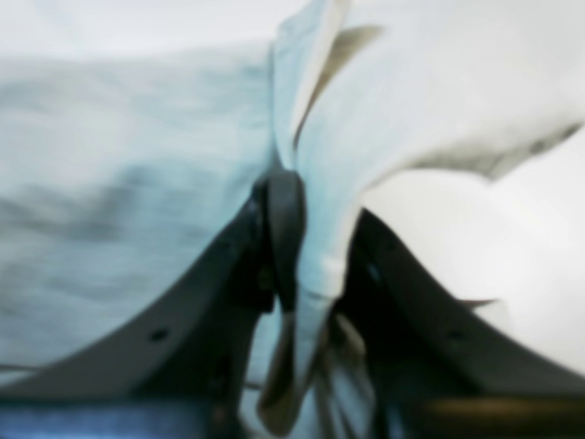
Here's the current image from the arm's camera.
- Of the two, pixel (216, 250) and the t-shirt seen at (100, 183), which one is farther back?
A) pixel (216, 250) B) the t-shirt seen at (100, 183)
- B)
